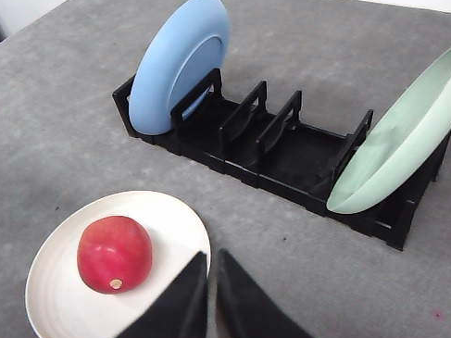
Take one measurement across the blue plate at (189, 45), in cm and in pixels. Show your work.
True span: about 18.5 cm
Edges: (130, 122), (223, 5)
Span in the image = sqrt((223 - 130)^2 + (122 - 5)^2) = 149 px
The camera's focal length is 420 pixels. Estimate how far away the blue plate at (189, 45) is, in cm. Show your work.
Depth = focal length * true span / span in the image = 420 * 18.5 / 149 = 52.1 cm
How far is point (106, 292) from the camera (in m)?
0.415
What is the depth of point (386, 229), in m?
0.435
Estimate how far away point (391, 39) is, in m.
0.691
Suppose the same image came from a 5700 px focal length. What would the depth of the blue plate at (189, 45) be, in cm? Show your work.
Depth = focal length * true span / span in the image = 5700 * 18.5 / 149 = 707.7 cm
